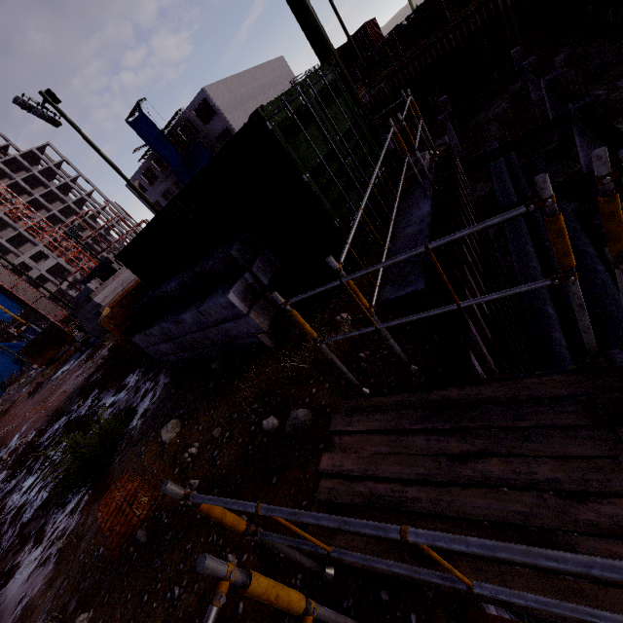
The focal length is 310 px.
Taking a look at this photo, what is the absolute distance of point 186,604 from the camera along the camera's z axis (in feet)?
8.75

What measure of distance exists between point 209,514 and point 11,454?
15978 millimetres

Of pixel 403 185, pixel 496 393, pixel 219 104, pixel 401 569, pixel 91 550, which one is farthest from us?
pixel 219 104

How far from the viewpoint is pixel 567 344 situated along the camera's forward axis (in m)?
8.70

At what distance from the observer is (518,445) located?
198 cm

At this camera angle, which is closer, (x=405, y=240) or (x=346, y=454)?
(x=346, y=454)

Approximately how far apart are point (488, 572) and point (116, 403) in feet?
30.7

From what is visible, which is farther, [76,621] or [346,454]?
[76,621]

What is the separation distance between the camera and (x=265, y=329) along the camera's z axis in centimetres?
462

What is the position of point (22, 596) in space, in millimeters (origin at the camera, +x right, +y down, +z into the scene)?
(-4054, 3999, 4375)

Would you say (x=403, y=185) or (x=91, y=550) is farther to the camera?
(x=403, y=185)

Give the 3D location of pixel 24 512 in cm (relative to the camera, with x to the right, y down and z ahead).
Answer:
(-615, 431, 668)

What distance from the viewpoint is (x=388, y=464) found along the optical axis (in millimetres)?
2391

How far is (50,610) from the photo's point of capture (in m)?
3.74

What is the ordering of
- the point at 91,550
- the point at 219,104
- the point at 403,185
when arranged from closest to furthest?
the point at 91,550 < the point at 403,185 < the point at 219,104

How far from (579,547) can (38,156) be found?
9701cm

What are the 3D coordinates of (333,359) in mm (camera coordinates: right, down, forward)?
(202, 444, 2869)

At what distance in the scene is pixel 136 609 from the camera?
116 inches

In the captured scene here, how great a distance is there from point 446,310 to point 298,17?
6.24 m

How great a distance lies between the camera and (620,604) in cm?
134

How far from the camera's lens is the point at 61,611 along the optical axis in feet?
11.8

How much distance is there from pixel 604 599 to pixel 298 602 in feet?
4.43

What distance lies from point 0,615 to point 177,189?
5486 centimetres
